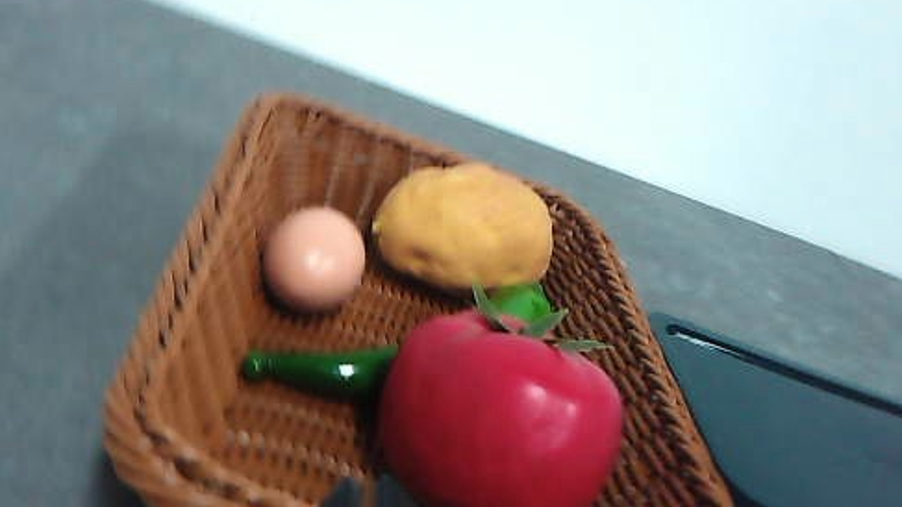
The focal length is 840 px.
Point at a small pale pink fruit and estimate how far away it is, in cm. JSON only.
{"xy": [313, 256], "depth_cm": 34.1}
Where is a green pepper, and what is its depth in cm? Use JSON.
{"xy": [319, 369], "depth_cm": 31.1}
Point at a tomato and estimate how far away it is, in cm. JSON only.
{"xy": [502, 420], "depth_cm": 24.9}
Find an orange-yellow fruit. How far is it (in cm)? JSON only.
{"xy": [465, 226], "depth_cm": 38.4}
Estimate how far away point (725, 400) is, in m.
0.472
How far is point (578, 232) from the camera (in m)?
0.442
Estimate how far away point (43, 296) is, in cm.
32.5
